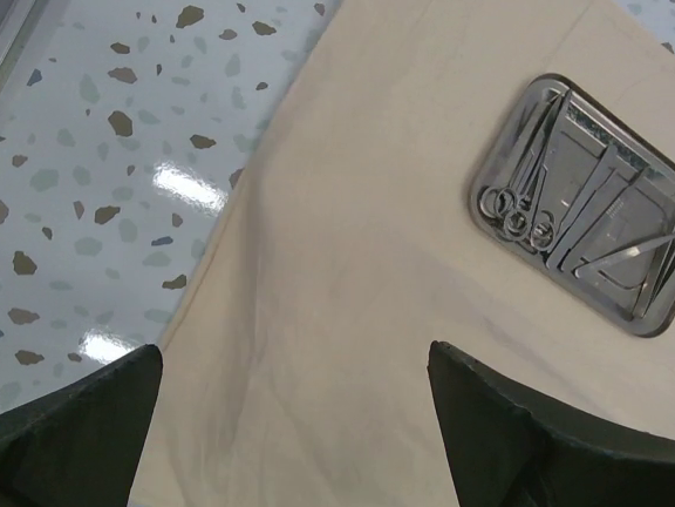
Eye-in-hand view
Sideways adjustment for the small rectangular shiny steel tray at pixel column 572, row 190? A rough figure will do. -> 24 cm to the right
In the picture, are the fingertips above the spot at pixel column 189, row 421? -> yes
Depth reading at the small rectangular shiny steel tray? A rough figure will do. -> 42 cm
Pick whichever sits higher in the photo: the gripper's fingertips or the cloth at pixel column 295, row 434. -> the gripper's fingertips
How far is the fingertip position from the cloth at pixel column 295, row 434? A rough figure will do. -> 25 cm
